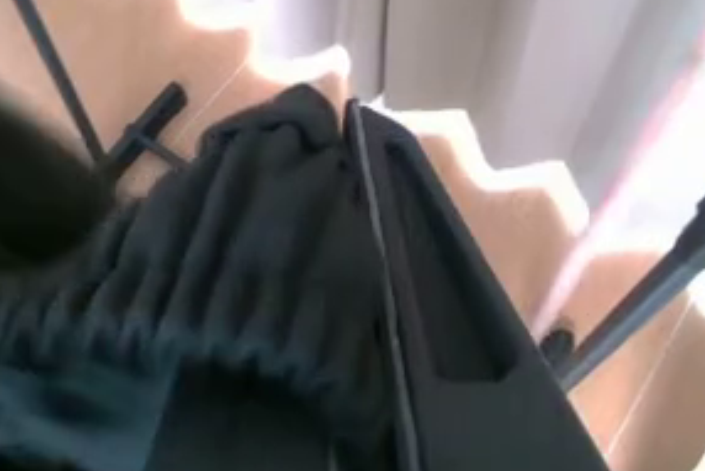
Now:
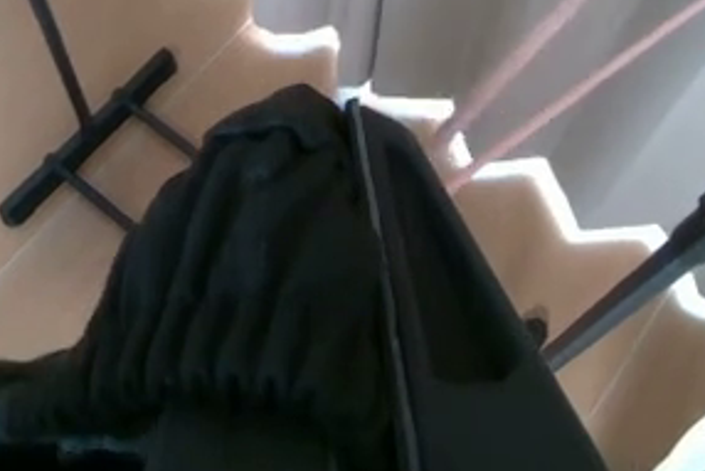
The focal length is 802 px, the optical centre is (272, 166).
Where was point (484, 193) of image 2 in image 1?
[499, 204]
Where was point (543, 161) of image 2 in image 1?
[555, 173]
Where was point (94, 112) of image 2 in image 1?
[108, 149]
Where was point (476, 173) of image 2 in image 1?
[491, 186]
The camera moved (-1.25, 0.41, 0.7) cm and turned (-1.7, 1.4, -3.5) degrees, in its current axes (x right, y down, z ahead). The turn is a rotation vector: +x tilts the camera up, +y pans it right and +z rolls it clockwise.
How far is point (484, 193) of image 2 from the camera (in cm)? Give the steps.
Same point in image 1: (499, 204)
Lens distortion: small
Without the rotation = (499, 204) rotated by (1.7, -1.4, 3.5) degrees = (476, 193)
Parallax in x = 476 - 484 = -8 px, too small to triangulate
Estimated depth ≈ 129.9 cm
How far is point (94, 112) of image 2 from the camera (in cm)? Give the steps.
Same point in image 1: (108, 149)
Lens distortion: small
Without the rotation = (108, 149) rotated by (1.7, -1.4, 3.5) degrees = (89, 114)
Parallax in x = 89 - 94 = -5 px, too small to triangulate
Estimated depth ≈ 134.6 cm
